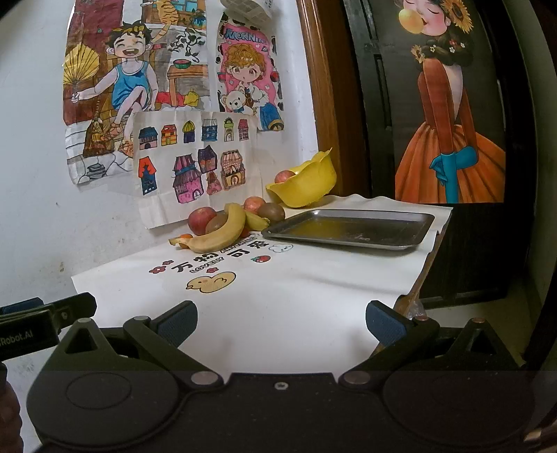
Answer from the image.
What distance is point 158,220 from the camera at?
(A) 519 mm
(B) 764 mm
(A) 519 mm
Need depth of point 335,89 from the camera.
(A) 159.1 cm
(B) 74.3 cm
(B) 74.3 cm
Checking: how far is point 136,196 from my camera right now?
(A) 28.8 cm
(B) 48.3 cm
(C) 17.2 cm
(B) 48.3 cm
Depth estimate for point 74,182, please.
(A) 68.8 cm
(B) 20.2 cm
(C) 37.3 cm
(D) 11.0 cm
(C) 37.3 cm
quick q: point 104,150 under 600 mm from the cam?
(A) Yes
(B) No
(A) Yes
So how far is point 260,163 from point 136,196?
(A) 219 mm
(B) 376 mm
(B) 376 mm
